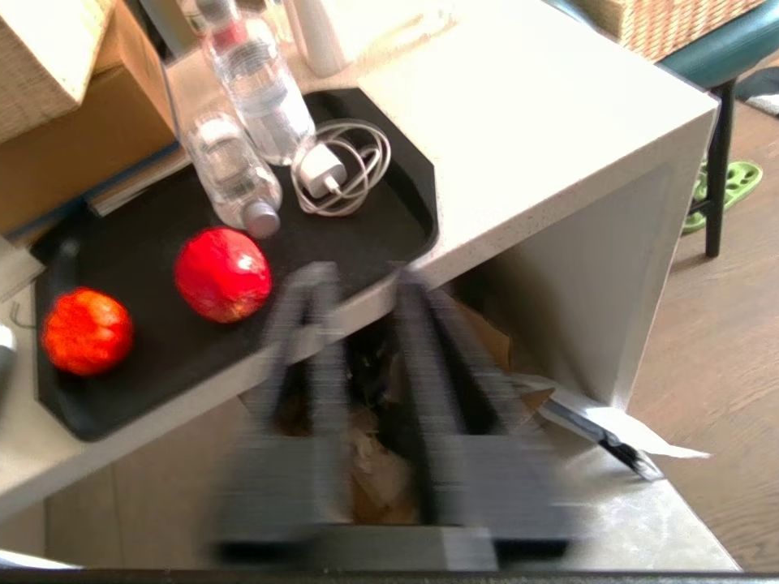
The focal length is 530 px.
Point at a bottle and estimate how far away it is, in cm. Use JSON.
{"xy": [251, 67], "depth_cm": 49.4}
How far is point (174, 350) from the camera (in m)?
0.508
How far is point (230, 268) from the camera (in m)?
0.452
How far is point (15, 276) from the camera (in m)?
0.680
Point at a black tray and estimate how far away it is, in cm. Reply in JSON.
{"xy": [109, 254], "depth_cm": 63.4}
